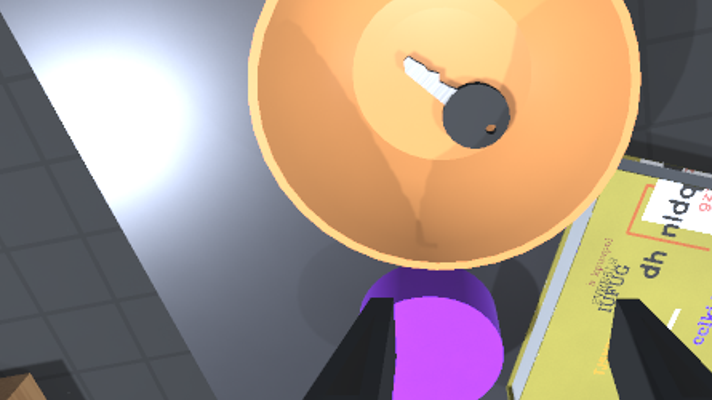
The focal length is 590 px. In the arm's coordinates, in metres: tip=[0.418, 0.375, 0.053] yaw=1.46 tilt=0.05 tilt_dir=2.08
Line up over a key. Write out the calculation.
Key: at (464, 108)
Going straight down, the gripper lands at: (461, 114)
Offset right in the image ~ 0.002 m
Offset up in the image ~ 0.003 m
Image right, in the arm's axes = (cos(yaw), sin(yaw)) = (cos(1.46), sin(1.46)) = (0.111, 0.994)
Image up, in the arm's axes = (-sin(yaw), cos(yaw)) = (-0.994, 0.111)
Move = offset right * image right + offset up * image up = 0.002 * (0.111, 0.994) + 0.003 * (-0.994, 0.111) = (-0.003, 0.002) m
Target = tip + move = (0.418, 0.375) + (-0.003, 0.002) = (0.415, 0.377) m
Length of the move = sqrt((-0.003)**2 + 0.002**2) = 0.004 m
Lined up before the move (within 0.02 m)? 0.004 < 0.02, so yes
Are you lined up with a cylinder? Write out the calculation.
Cylinder: at (440, 338)
Going straight down, the gripper lands at: (461, 114)
Offset right in the image ~ -0.008 m
Offset up in the image ~ -0.088 m
Image right, in the arm's axes = (cos(yaw), sin(yaw)) = (cos(1.46), sin(1.46)) = (0.111, 0.994)
Image up, in the arm's axes = (-sin(yaw), cos(yaw)) = (-0.994, 0.111)
Move = offset right * image right + offset up * image up = -0.008 * (0.111, 0.994) + (-0.088) * (-0.994, 0.111) = (0.087, -0.018) m
Target = tip + move = (0.418, 0.375) + (0.087, -0.018) = (0.505, 0.357) m
Length of the move = sqrt(0.087**2 + (-0.018)**2) = 0.089 m
Lined up (within 0.02 m)? 0.089 >= 0.02, so no
